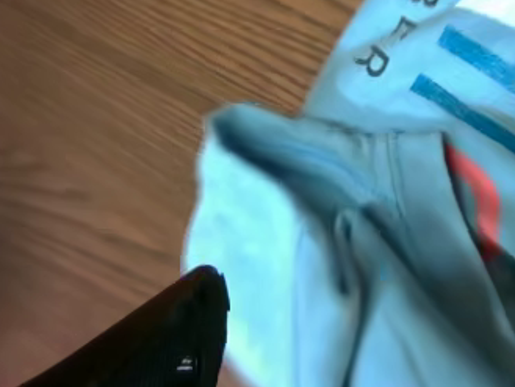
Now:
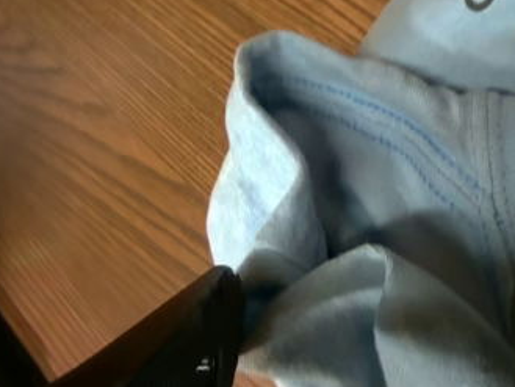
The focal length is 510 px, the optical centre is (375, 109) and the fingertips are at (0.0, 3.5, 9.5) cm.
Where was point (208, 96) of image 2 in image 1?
[180, 169]
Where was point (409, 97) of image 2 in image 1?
[333, 143]
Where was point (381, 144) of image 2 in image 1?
[316, 179]
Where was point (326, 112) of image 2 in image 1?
[275, 160]
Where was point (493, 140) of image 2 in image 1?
[394, 164]
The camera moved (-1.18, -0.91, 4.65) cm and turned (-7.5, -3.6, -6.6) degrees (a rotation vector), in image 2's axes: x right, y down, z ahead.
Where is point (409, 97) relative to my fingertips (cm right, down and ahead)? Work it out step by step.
Same point in image 1: (333, 143)
Lens distortion: small
Corrected for the turn = (333, 143) rotated by (7.5, 3.6, 6.6) degrees = (365, 73)
Disparity in x = 365 - 409 = -44 px
Pixels from centre = 365 - 375 = -10 px
Depth = (focal length · move right - pixels from centre · move ahead) / disparity = (510 · (-1.18) - (-10) · 4.65) / (-44) = (-601.8 - (-46.5)) / (-44) = -555.3 / (-44) = 12.6 cm
Right of the camera = (x - centre x) · depth / focal length = (409 - 375) · 12.6 / 510 = 0.8 cm
Down from the camera = (y - centre y) · depth / focal length = (97 - 109) · 12.6 / 510 = -0.3 cm
From the fingertips = (right, down, depth) - fingertips = (0.8, -0.3, 12.6) - (0.0, 3.5, 9.5) = (0.8, -3.8, 3.1) cm
Between the fingers? no
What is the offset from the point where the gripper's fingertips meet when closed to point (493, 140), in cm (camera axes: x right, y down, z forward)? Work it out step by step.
Same point in image 1: (394, 164)
Lens distortion: small
Corrected for the turn = (394, 164) rotated by (7.5, 3.6, 6.6) degrees = (423, 101)
Disparity in x = 423 - 493 = -70 px
Pixels from centre = 423 - 375 = 48 px
Depth = (focal length · move right - pixels from centre · move ahead) / disparity = (510 · (-1.18) - 48 · 4.65) / (-70) = (-601.8 - 223.2) / (-70) = -825 / (-70) = 11.8 cm
Right of the camera = (x - centre x) · depth / focal length = (493 - 375) · 11.8 / 510 = 2.7 cm
Down from the camera = (y - centre y) · depth / focal length = (140 - 109) · 11.8 / 510 = 0.7 cm
From the fingertips = (right, down, depth) - fingertips = (2.7, 0.7, 11.8) - (0.0, 3.5, 9.5) = (2.7, -2.8, 2.3) cm
Between the fingers? no
